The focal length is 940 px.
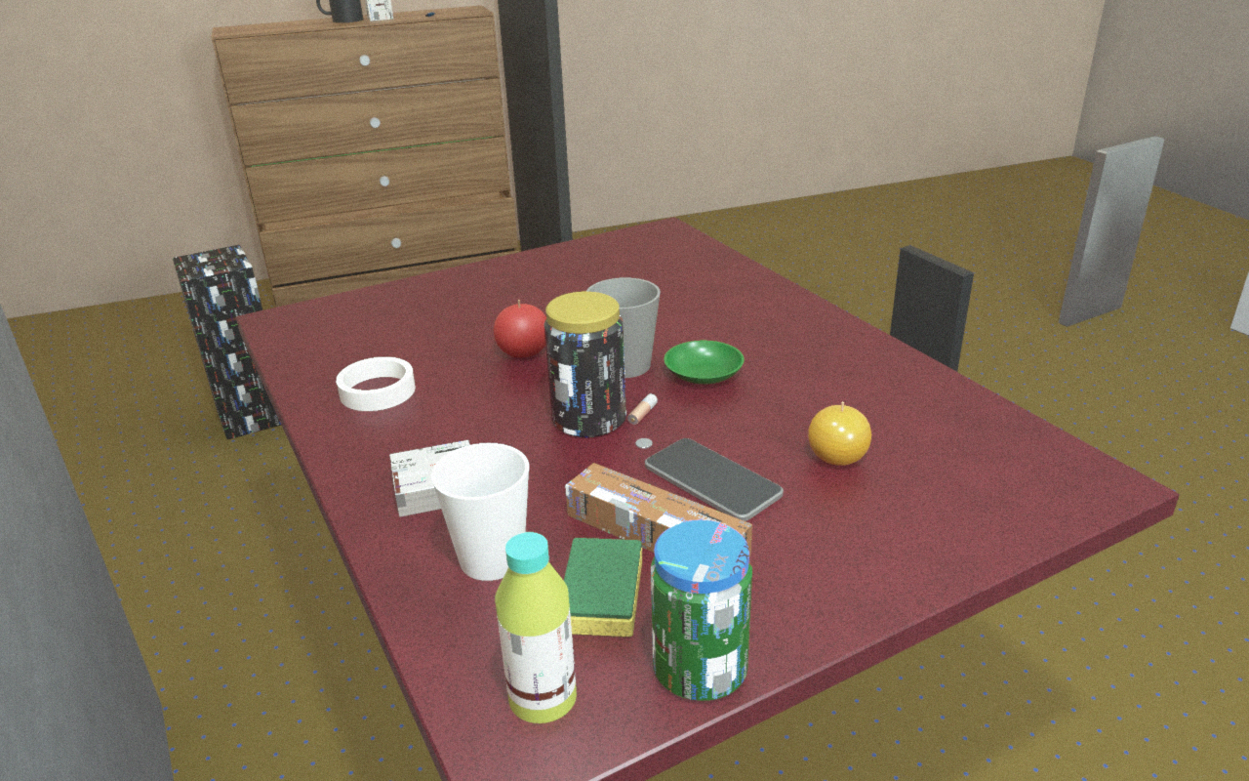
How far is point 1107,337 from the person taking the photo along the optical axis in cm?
264.8

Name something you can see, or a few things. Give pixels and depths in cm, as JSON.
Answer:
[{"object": "jar", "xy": [585, 363], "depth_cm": 101.1}, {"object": "battery", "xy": [642, 409], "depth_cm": 109.0}]

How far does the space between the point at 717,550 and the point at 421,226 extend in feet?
7.431

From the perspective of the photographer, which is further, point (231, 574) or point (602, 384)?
point (231, 574)

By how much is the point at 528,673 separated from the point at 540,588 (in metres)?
0.074

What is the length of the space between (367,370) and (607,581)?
52.4 centimetres

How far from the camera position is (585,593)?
80.7 centimetres

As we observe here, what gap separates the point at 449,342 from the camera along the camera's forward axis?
50.49 inches

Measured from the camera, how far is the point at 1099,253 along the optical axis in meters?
2.626

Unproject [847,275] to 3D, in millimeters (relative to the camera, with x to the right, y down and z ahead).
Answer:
(727, -374, 3072)

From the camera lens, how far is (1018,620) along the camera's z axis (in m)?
1.716

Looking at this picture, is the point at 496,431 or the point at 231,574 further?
the point at 231,574

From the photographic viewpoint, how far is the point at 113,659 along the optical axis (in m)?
1.263

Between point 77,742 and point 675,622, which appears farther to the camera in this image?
point 77,742

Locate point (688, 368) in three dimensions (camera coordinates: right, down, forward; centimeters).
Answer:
(8.1, -2.8, 118.9)

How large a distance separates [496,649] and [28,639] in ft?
1.406

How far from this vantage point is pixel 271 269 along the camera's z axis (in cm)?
269.3

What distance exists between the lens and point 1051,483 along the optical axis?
0.964 m
